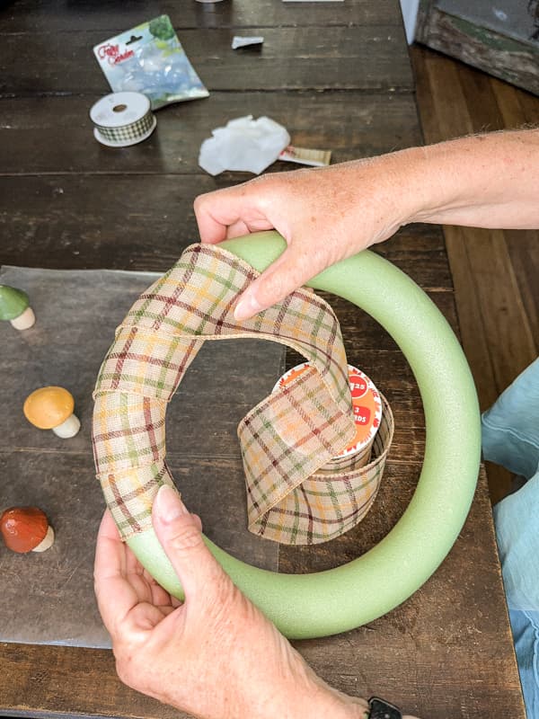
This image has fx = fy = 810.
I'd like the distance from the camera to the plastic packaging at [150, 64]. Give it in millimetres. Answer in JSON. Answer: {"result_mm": 978}
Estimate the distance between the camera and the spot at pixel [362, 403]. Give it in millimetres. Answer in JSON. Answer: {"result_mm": 656}
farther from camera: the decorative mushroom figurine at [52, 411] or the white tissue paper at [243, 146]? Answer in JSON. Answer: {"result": "white tissue paper"}
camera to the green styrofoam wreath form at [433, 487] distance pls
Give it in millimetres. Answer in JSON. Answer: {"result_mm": 610}
